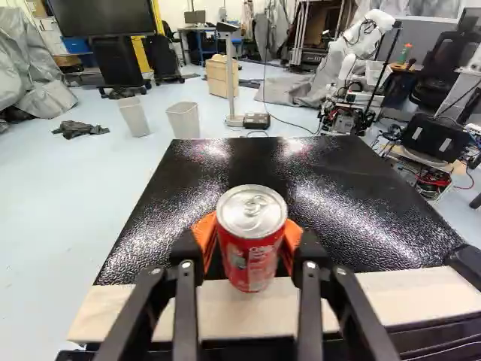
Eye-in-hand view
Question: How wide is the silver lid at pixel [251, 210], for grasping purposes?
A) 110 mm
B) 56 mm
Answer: B

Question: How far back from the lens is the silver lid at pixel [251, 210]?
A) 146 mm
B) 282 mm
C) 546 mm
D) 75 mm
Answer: A

